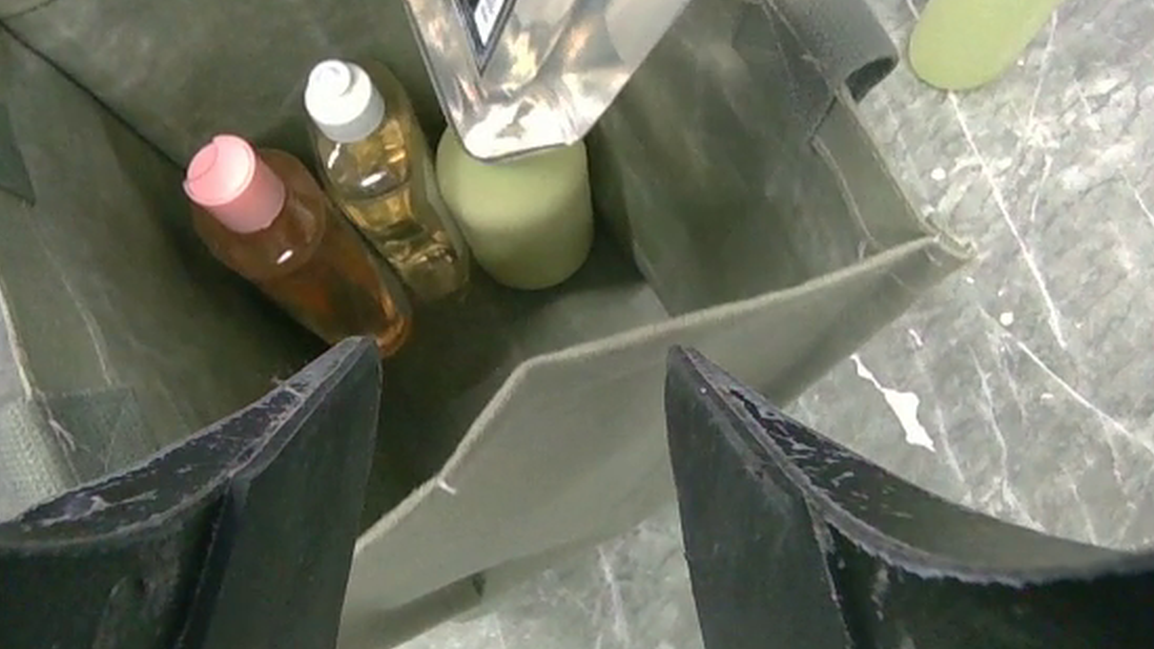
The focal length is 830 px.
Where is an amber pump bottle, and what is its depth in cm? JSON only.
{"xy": [265, 219], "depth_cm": 34.2}
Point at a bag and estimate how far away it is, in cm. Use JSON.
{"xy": [148, 17], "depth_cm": 30.8}
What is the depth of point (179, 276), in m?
0.341
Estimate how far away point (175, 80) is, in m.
0.342
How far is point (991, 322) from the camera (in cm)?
46.7
